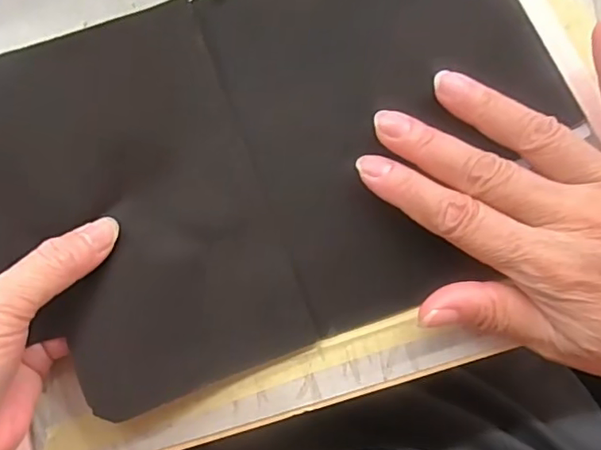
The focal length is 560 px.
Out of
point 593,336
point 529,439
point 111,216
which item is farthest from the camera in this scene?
point 529,439

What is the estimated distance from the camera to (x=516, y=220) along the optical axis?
24.0cm

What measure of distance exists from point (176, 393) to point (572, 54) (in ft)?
0.772

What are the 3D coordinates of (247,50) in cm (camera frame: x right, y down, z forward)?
(-2.6, -8.2, 26.5)

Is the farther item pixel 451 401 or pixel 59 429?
pixel 451 401

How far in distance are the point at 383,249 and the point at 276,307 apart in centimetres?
5.7

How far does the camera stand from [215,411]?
0.271 m

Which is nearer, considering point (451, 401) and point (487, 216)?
point (487, 216)

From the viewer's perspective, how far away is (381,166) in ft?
0.836

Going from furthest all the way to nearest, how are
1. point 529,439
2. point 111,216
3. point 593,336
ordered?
point 529,439 → point 111,216 → point 593,336

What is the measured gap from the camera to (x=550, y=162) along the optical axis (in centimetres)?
23.9

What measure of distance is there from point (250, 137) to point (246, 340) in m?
0.096

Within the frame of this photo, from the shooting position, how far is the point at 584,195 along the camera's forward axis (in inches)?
9.10

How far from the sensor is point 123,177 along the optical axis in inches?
10.08

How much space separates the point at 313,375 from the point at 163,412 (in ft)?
0.252

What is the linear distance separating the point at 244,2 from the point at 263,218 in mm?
101

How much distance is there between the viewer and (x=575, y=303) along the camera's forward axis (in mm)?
226

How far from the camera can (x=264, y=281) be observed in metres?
0.265

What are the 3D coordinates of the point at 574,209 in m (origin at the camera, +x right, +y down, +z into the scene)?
(0.107, -0.005, 0.229)

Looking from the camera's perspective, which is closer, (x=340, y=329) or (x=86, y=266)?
(x=86, y=266)

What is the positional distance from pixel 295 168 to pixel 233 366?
9.9 centimetres

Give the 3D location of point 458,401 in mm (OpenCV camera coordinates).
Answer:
(105, 119, 379)

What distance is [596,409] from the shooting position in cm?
38.1
